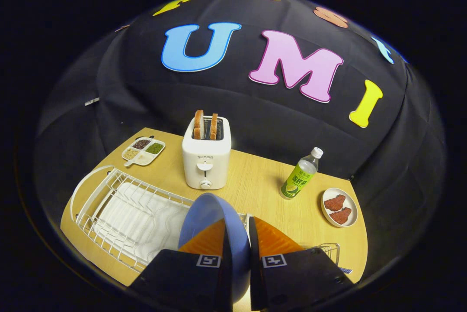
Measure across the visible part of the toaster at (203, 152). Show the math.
Real span ≈ 10.7 cm
Opposite edges: (182, 152), (229, 152)
Span in the image = 229 − 182 = 47 px
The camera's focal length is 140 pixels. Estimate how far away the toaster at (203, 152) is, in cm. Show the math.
Depth = focal length × real span ÷ span in the image = 140 × 10.7 ÷ 47 = 31.9 cm
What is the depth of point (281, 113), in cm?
50.8
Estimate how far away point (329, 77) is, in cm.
37.0
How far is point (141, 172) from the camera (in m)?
0.377
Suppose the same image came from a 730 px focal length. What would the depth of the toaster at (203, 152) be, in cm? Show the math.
Depth = focal length × real span ÷ span in the image = 730 × 10.7 ÷ 47 = 166.2 cm
